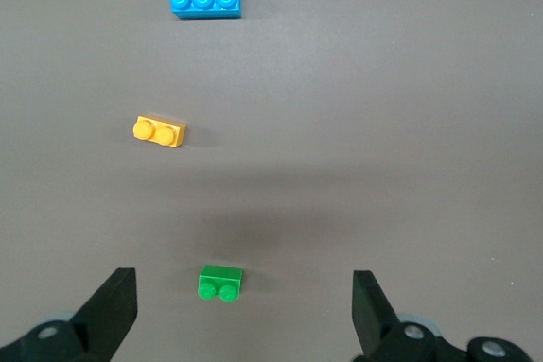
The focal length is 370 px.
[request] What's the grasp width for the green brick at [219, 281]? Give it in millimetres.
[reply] 43 mm.
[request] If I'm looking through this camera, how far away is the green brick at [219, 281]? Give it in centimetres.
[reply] 55 cm.
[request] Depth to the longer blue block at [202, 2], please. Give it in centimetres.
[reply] 49 cm.
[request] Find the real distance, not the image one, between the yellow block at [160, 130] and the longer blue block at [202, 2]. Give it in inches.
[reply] 7 in.
